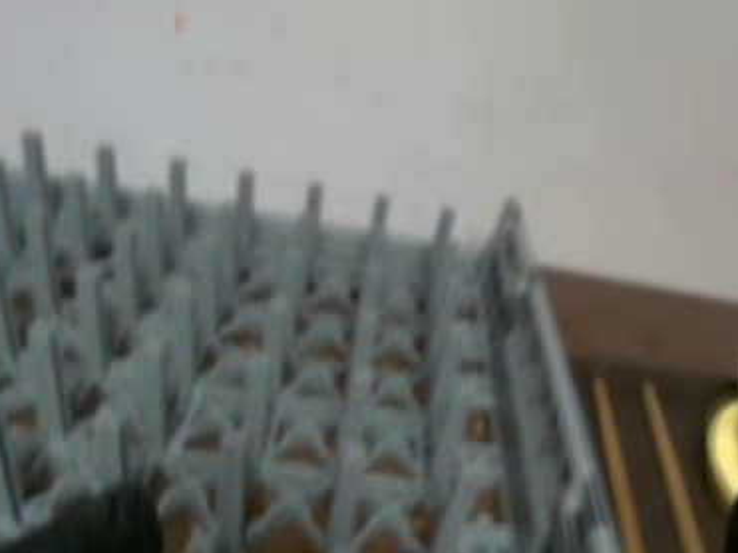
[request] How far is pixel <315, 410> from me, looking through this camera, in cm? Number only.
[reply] 41.3
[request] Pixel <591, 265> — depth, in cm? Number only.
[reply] 64.6
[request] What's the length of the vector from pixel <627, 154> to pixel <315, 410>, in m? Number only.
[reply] 0.382
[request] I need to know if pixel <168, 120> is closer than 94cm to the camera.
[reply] Yep
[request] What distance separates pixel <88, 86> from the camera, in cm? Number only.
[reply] 60.2
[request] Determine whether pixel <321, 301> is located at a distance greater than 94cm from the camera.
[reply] Nope
